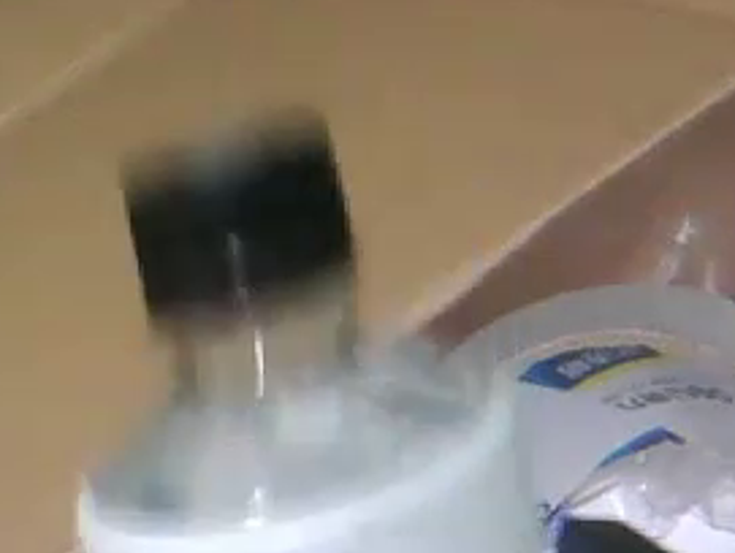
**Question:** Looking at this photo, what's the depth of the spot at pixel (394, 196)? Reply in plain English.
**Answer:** Looks like 31.1 cm.

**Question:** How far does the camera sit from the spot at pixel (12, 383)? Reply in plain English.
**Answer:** Approximately 30.5 cm.

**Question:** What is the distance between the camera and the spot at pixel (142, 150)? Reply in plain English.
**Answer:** About 35.8 cm.

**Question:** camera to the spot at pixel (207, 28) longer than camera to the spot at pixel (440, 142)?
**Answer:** yes

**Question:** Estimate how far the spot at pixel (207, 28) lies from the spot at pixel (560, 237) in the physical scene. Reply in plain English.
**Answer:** Looks like 14.6 cm.

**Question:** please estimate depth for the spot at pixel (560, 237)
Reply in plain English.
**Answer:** Close to 29.4 cm.

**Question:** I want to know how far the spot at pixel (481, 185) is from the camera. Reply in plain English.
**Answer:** Somewhere near 30.4 cm.

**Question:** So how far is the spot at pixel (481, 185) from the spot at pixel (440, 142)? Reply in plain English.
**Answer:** Close to 2.0 cm.

